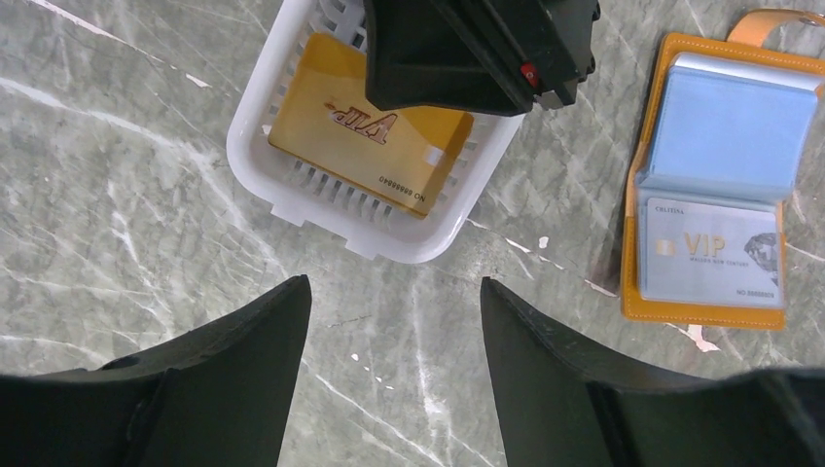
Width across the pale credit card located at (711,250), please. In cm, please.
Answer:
6 cm.
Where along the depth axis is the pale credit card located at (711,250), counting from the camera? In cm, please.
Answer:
24 cm.
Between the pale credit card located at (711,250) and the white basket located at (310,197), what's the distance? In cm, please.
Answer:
22 cm.
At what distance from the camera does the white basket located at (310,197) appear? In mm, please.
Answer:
183 mm.
